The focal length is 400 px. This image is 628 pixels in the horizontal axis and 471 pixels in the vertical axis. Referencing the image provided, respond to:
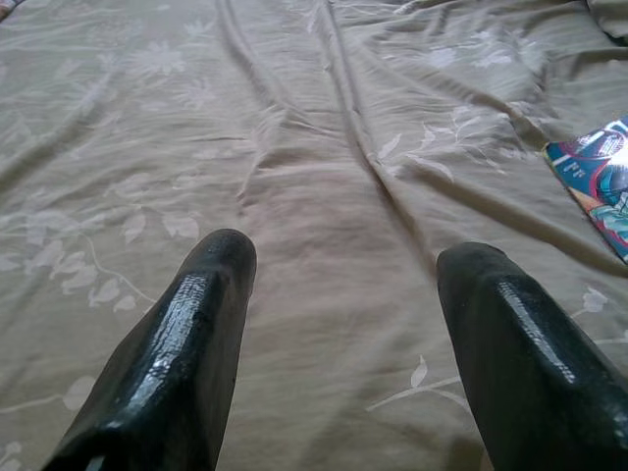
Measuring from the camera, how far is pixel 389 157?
0.395m

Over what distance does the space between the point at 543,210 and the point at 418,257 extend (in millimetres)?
131

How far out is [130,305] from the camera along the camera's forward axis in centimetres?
29.8

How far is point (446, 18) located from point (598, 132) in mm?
315

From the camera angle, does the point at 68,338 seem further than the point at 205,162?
No

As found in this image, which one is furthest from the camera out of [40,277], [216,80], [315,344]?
[216,80]

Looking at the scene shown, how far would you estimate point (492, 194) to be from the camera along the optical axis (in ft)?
1.177

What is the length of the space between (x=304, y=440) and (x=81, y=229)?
260 mm

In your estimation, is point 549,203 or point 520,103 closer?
point 549,203

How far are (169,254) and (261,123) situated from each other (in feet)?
0.625

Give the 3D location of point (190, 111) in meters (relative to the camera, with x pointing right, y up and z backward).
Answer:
(-0.144, 0.144, -0.461)

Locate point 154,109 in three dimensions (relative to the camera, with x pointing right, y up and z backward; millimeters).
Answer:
(-187, 148, -463)

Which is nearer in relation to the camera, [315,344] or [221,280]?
[221,280]

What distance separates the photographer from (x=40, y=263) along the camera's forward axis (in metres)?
0.325

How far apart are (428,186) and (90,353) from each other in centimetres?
30.4

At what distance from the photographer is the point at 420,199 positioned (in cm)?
35.5

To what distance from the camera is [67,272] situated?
1.047 feet

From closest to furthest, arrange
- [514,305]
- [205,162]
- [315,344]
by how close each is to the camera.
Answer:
[514,305]
[315,344]
[205,162]

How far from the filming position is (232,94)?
0.480 metres

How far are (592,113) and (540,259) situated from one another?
0.822 ft

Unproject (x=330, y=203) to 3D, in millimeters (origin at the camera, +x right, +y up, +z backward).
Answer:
(14, 29, -358)

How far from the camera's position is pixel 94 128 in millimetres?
442

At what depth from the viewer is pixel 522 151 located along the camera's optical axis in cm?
40.1
